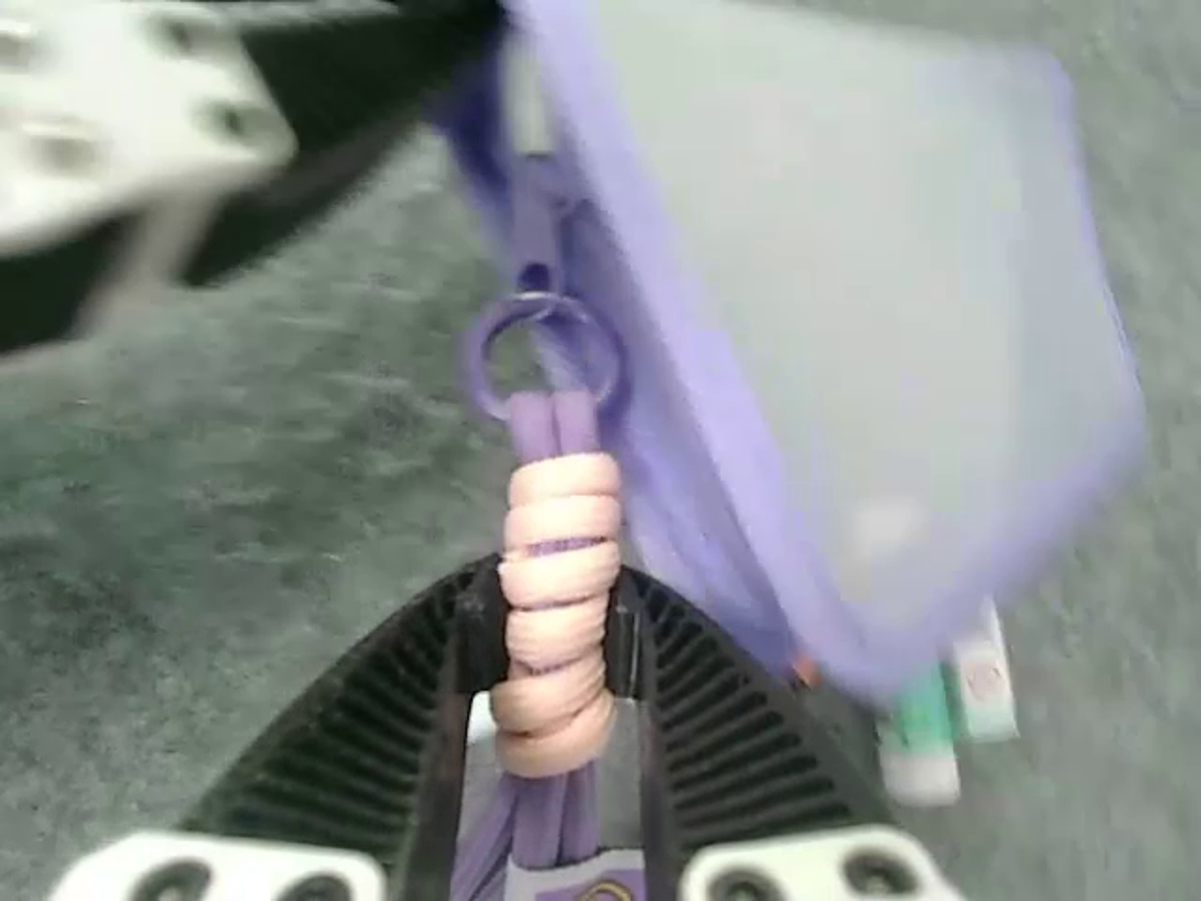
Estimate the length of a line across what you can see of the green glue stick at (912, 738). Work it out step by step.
Real span ≈ 1.9 cm
Endpoints: (879, 742), (954, 735)
Span in pixels = √((954 − 879)² + (742 − 735)²) = 75 px
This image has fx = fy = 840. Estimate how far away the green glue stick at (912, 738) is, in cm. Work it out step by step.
Distance = focal length × real span / span in pixels = 840 × 1.9 / 75 = 21.3 cm
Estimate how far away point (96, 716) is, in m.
0.204
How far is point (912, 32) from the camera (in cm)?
27.9
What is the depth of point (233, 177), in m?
0.110
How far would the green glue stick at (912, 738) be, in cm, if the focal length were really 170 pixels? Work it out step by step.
Distance = focal length × real span / span in pixels = 170 × 1.9 / 75 = 4.3 cm
